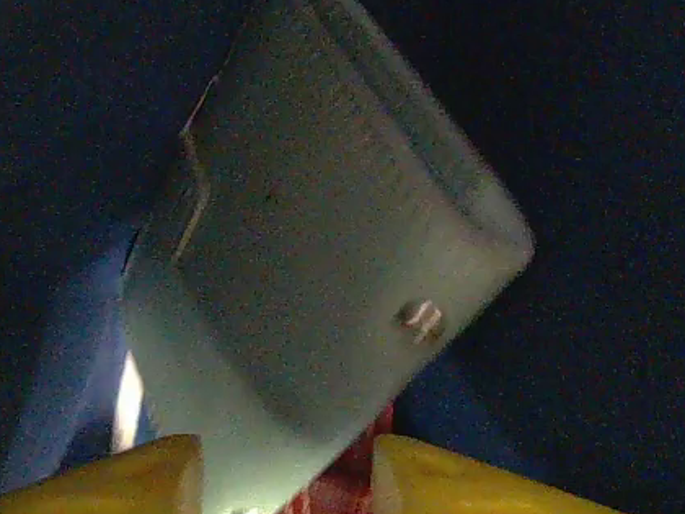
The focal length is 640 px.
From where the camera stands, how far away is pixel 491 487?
0.077 m

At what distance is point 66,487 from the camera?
7.2 centimetres

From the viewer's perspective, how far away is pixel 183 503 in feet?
0.248

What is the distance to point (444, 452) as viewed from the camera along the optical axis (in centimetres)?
8.6

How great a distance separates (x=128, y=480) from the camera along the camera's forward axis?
0.075m

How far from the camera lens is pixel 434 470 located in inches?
3.21
